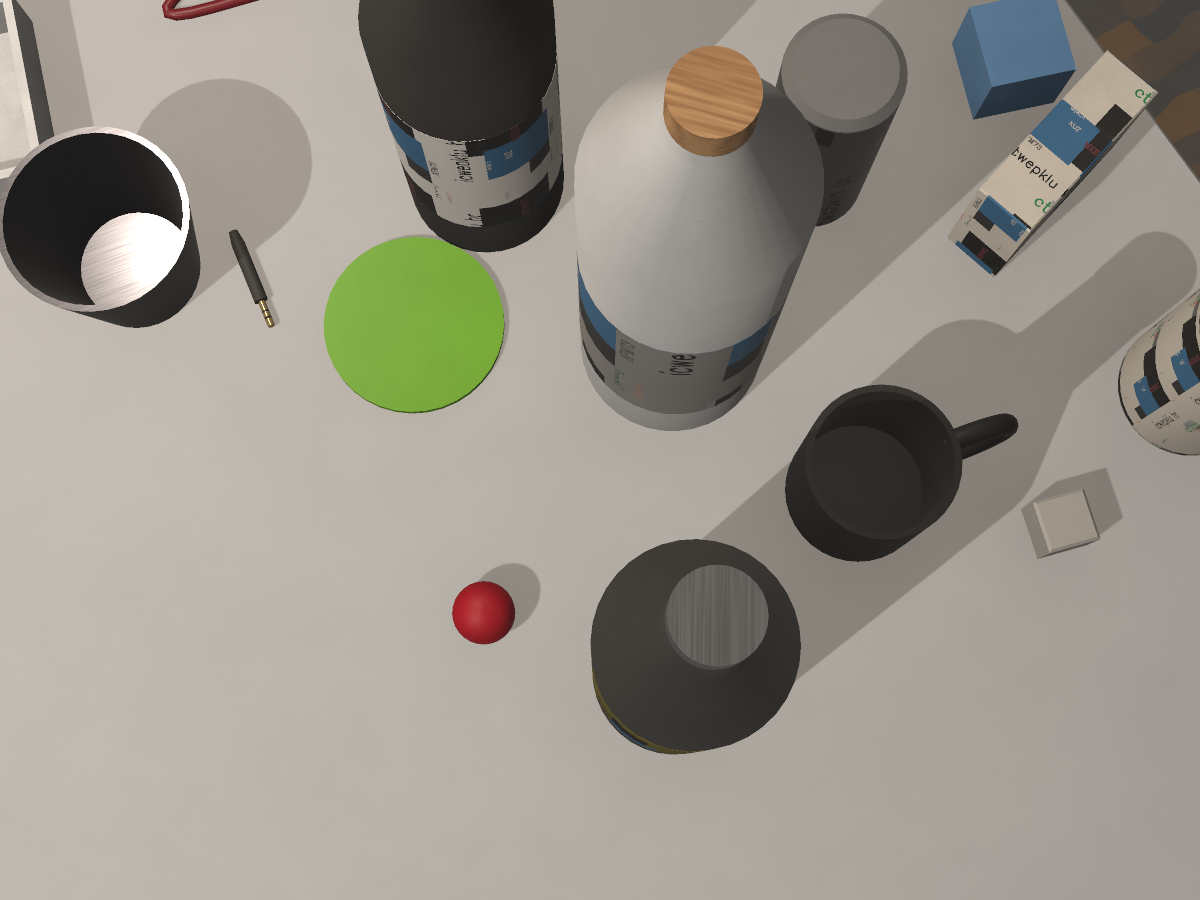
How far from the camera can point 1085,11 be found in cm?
184.8

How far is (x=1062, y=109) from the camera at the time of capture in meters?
0.77

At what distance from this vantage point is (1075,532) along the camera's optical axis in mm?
784

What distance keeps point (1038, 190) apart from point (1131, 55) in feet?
3.87

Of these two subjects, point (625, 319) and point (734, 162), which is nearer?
point (734, 162)

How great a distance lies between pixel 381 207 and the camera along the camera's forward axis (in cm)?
83.8

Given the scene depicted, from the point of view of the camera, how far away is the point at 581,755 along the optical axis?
0.79 meters

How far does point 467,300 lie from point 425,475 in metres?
0.09

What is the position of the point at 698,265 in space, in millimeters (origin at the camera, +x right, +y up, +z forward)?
(33, 62, 576)

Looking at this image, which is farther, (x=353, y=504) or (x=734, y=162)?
(x=353, y=504)

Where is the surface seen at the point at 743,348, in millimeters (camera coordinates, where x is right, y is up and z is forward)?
(58, 41, 683)

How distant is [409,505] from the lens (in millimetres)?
811

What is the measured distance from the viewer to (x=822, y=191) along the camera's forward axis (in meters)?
0.59

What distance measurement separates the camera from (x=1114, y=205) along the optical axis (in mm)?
839

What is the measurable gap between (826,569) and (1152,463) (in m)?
0.17

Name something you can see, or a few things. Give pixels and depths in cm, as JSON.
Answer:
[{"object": "box", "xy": [1051, 163], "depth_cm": 76.6}, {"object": "cube", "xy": [1012, 55], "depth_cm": 80.9}]

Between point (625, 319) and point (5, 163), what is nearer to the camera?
point (625, 319)

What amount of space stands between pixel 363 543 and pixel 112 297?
0.566 feet
